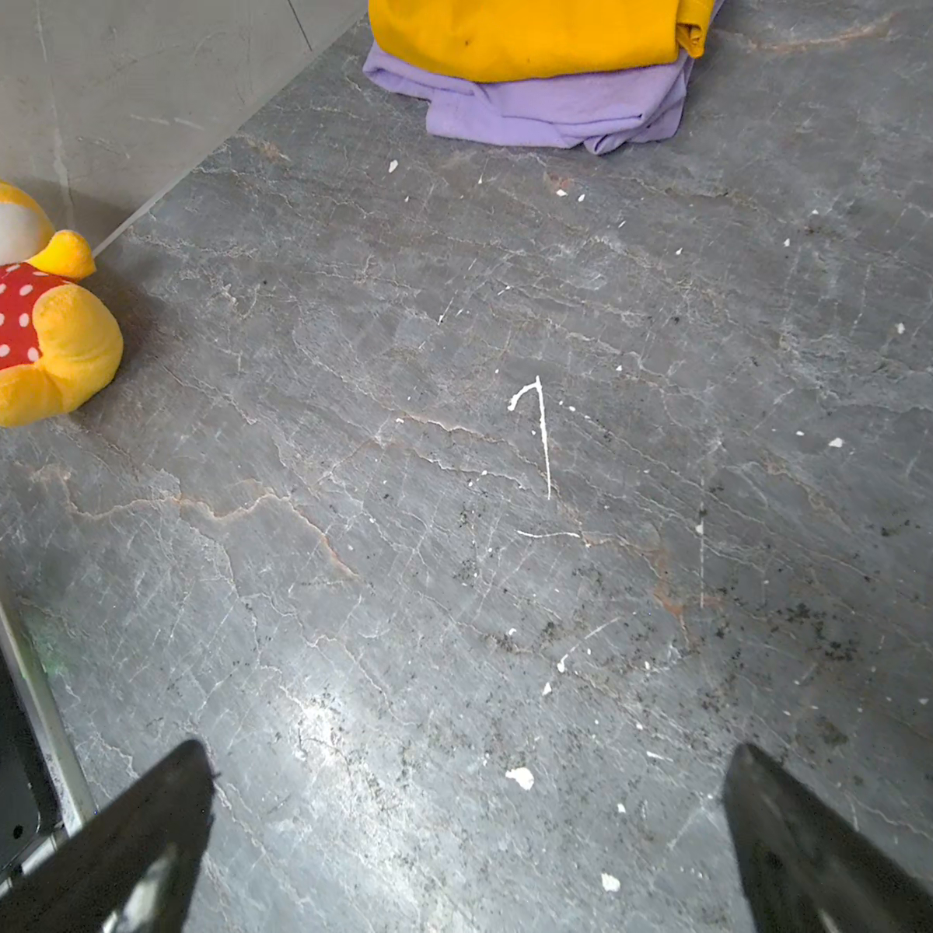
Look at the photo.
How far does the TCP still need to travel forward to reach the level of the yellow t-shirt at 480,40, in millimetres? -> 333 millimetres
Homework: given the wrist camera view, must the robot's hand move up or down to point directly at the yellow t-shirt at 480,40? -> up
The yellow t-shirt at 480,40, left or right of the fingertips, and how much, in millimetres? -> left: 3 millimetres
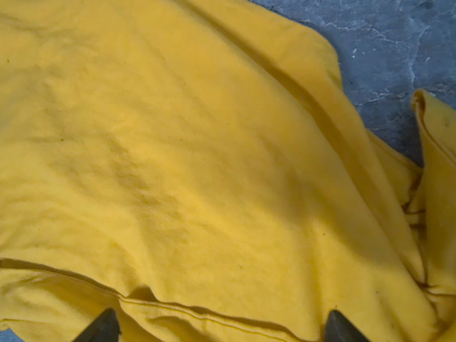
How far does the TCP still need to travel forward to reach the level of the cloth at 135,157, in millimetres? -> 133 millimetres
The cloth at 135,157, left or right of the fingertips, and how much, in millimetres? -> left: 78 millimetres
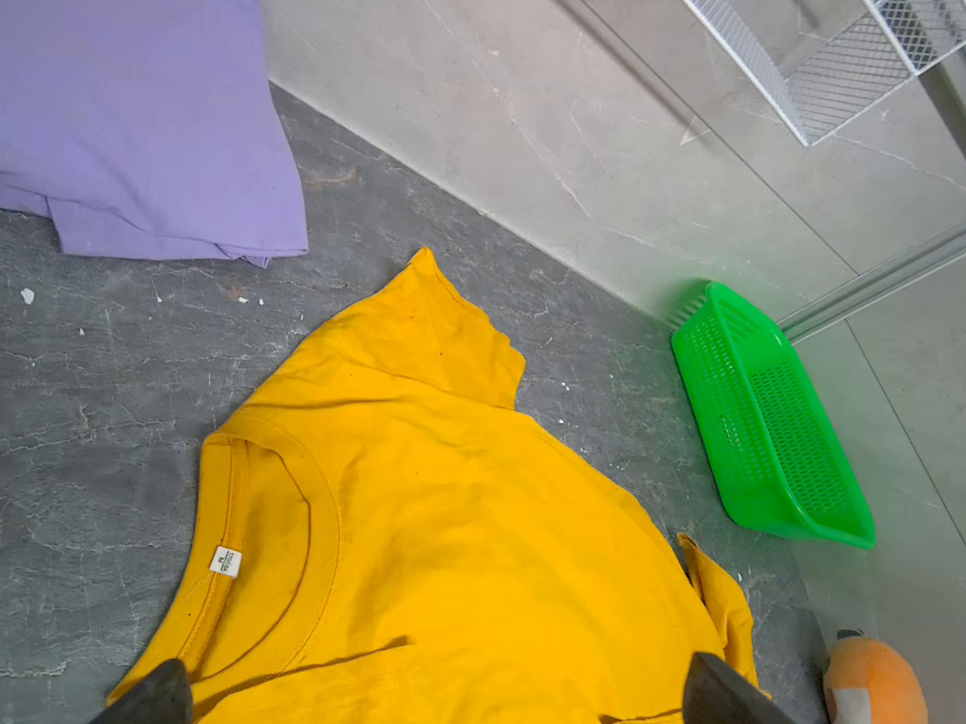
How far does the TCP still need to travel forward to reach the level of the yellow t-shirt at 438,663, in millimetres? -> 169 millimetres
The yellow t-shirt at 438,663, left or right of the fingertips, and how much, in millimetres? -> left: 1 millimetre
